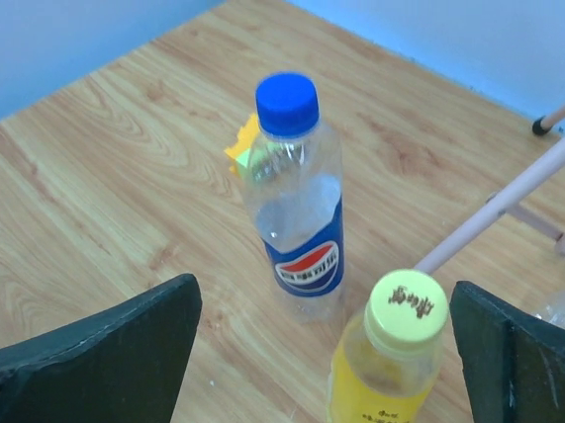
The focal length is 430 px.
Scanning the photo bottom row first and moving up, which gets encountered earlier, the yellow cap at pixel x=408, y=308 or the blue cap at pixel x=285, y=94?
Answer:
the yellow cap
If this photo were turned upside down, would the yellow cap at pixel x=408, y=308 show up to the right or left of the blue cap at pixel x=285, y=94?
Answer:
left
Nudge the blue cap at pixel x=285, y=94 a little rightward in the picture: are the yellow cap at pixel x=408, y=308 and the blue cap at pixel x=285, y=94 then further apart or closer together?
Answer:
closer together
